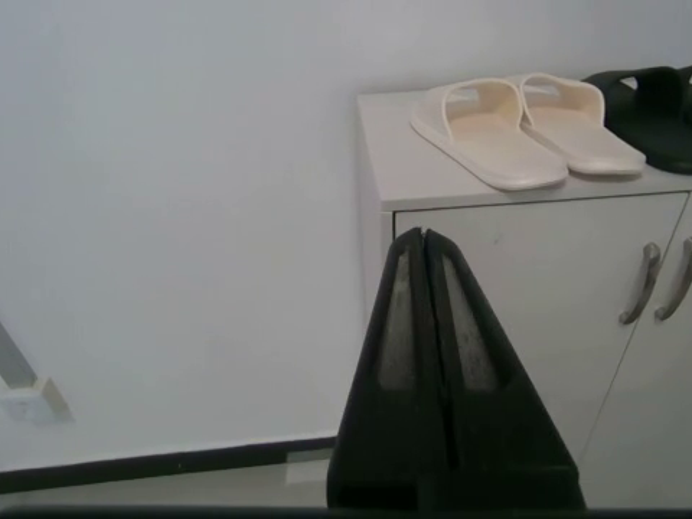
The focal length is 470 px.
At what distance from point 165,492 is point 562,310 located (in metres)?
0.819

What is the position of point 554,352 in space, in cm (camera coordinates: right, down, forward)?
(19.9, 8.8, 42.9)

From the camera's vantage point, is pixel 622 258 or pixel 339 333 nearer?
pixel 622 258

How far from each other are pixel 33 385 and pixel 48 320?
132 mm

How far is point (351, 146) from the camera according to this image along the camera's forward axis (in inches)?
22.92

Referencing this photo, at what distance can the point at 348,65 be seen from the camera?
0.536m

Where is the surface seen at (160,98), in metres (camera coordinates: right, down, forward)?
(-0.207, -0.181, 0.545)

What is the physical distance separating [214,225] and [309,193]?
0.437 ft

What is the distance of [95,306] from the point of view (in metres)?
0.689

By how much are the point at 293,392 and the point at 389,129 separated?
1.780ft

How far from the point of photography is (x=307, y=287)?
692 millimetres

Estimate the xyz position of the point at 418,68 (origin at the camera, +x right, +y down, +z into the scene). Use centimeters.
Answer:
(8.6, -22.3, 54.2)

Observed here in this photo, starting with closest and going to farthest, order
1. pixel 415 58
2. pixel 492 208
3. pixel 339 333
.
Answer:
pixel 492 208, pixel 415 58, pixel 339 333

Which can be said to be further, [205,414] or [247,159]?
[205,414]

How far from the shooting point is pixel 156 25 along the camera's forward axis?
507 mm

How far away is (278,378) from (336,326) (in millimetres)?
147

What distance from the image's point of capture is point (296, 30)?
1.689ft

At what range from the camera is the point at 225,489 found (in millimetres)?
888

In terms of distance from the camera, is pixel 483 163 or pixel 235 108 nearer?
pixel 483 163

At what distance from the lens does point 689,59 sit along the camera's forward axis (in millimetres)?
554

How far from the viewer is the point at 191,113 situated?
55.5cm

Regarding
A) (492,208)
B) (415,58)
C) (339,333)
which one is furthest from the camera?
(339,333)

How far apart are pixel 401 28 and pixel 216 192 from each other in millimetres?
296
